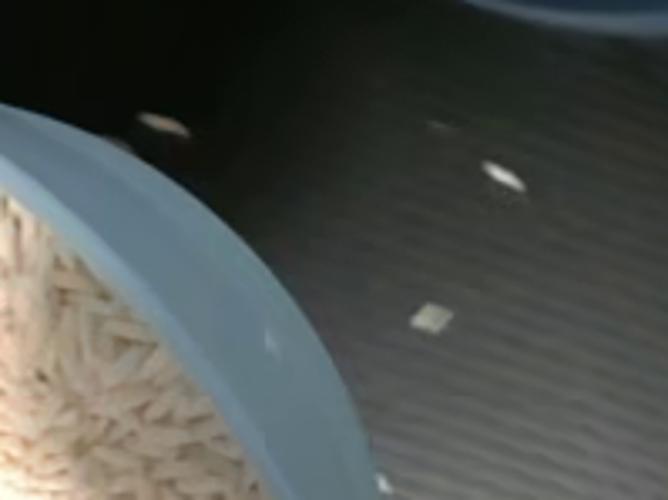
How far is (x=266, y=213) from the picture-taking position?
0.241 meters

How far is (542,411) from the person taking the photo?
241 mm

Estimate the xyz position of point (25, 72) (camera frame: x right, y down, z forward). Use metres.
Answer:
(-0.067, -0.039, 0.241)

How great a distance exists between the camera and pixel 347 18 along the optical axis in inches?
9.40

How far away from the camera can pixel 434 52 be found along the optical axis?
239 millimetres

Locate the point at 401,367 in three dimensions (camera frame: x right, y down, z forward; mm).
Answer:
(15, 26, 242)

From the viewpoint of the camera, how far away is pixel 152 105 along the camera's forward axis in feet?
0.791

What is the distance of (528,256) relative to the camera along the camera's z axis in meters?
0.240

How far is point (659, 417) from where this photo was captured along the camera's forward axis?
0.789ft

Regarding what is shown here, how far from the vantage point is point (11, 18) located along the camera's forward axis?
24.1 cm

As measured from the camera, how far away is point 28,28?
0.241 meters

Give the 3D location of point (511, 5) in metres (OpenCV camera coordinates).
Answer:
(0.031, -0.043, 0.190)
